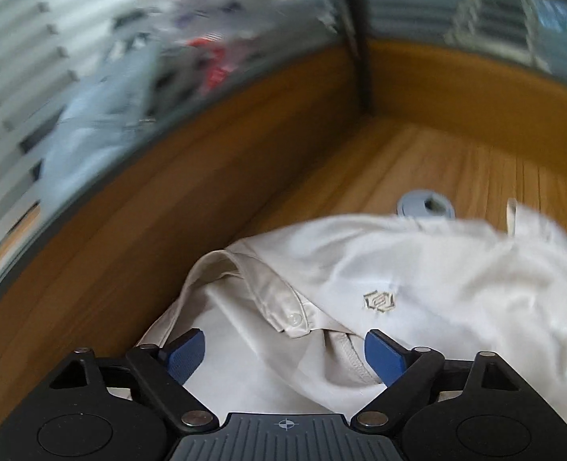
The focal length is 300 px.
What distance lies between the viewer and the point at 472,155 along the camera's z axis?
272 mm

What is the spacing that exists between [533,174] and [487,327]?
0.680 feet

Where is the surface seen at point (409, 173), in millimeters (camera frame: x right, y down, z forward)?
(122, -57, 270)

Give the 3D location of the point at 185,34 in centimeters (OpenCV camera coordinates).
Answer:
(-7.6, -15.3, 18.5)

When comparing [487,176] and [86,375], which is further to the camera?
[487,176]

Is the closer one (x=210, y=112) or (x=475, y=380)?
(x=475, y=380)

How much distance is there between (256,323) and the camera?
7.35 inches

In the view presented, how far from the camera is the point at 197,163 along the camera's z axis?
8.58 inches

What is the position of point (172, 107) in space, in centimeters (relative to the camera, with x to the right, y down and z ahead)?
(-8.3, -9.3, 19.9)

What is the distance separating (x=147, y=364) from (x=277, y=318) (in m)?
0.120

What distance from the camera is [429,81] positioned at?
289 mm

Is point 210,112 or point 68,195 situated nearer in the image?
point 68,195

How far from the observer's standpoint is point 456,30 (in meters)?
0.233

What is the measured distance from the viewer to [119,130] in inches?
7.01

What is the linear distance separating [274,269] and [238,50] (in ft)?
0.611

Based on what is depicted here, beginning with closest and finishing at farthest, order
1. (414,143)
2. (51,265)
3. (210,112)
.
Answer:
(51,265) < (210,112) < (414,143)

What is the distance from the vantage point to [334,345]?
0.170 metres

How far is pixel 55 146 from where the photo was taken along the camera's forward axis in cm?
14.9

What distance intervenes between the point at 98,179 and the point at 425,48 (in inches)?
13.53

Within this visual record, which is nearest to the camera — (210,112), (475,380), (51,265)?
(475,380)

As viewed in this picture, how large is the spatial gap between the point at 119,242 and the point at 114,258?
1.2 centimetres

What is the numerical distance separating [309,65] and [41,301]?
31.1 cm

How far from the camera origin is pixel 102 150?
0.173 metres
